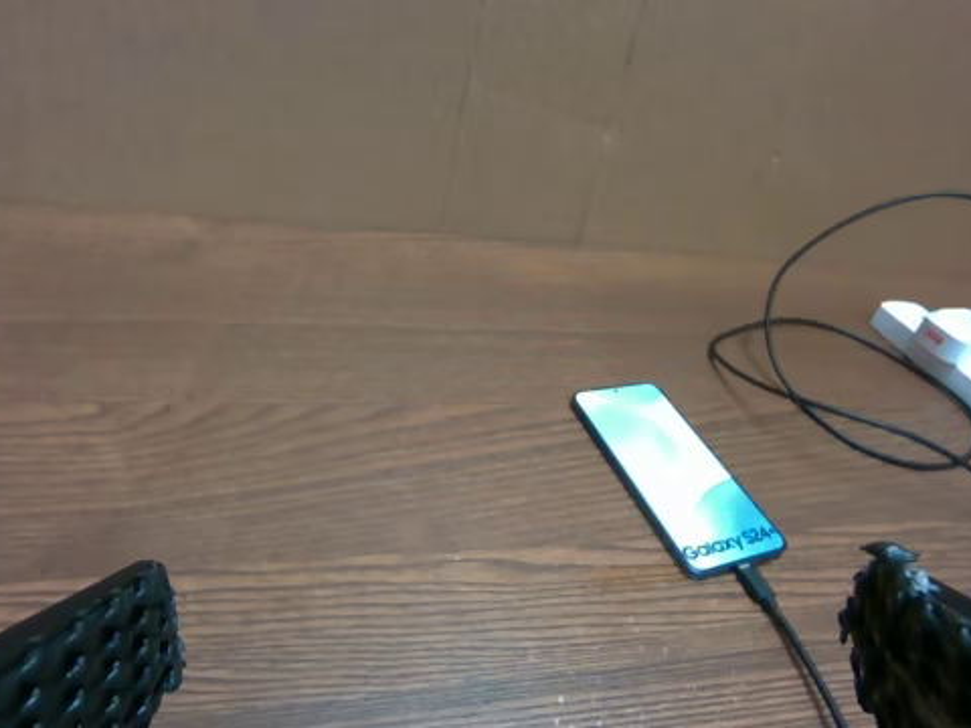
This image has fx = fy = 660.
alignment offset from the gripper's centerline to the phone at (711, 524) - Right 132 millimetres, down 191 millimetres.
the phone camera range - 400 millimetres.
